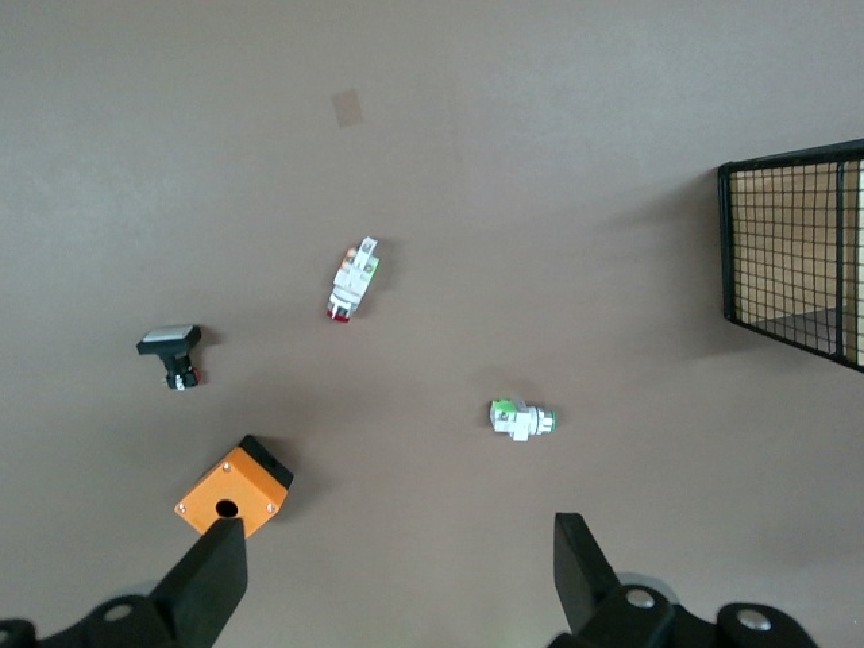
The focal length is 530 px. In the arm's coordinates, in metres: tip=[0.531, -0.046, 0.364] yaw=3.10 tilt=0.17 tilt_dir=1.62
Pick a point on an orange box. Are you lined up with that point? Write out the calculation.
Orange box: pixel (247, 486)
Where the gripper would land: (419, 299)
Gap right in the image ≈ -0.169 m
Gap up in the image ≈ -0.164 m
Image right, in the arm's axes = (cos(yaw), sin(yaw)) = (cos(3.10), sin(3.10)) = (-0.999, 0.042)
Image up, in the arm's axes = (-sin(yaw), cos(yaw)) = (-0.042, -0.999)
Move = gap right × image right + gap up × image up = -0.169 × (-0.999, 0.042) + (-0.164) × (-0.042, -0.999) = (0.176, 0.157) m
New position = tip + move = (0.531, -0.046) + (0.176, 0.157) = (0.707, 0.111) m
Length of the move = √(0.176² + 0.157²) = 0.236 m
Lined up (within 0.02 m)? 0.236 ≥ 0.02, so no
